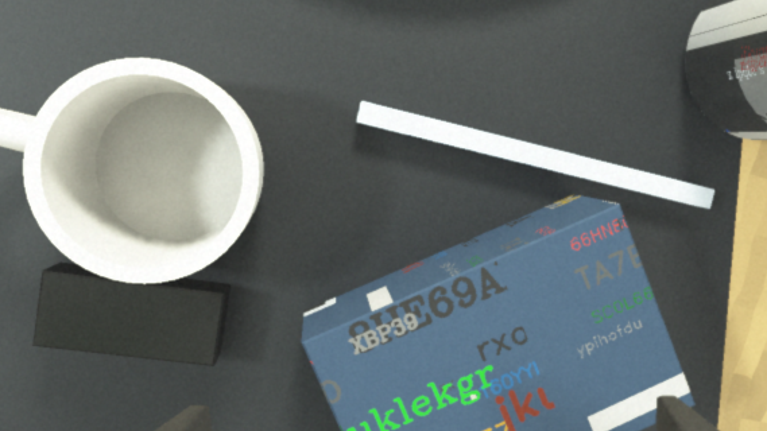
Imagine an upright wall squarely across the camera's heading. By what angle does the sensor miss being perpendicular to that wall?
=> ~7 degrees
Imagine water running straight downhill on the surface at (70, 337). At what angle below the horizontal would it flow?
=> ~0 degrees
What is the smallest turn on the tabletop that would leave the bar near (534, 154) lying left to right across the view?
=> ~13 degrees
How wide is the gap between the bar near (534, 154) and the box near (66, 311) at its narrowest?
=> ~8 centimeters
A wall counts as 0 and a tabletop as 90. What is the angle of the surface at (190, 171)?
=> ~90 degrees
